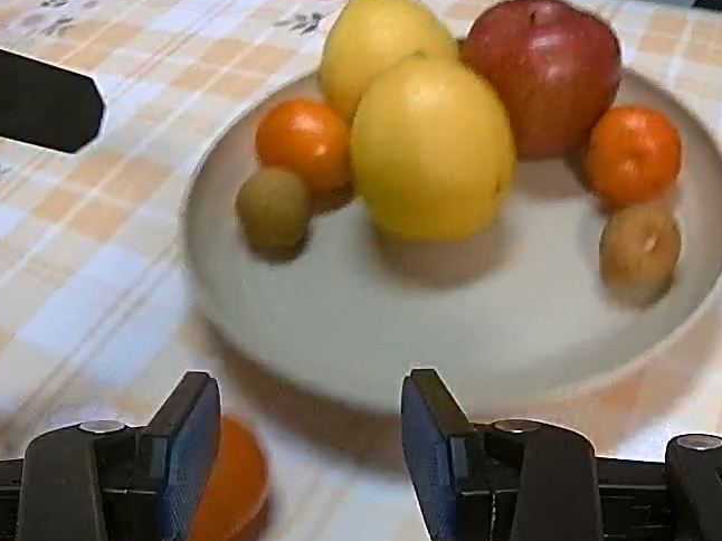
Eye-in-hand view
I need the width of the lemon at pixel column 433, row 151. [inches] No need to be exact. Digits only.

2

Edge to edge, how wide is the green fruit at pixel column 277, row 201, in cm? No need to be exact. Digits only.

3

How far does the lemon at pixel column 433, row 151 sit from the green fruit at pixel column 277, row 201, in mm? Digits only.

62

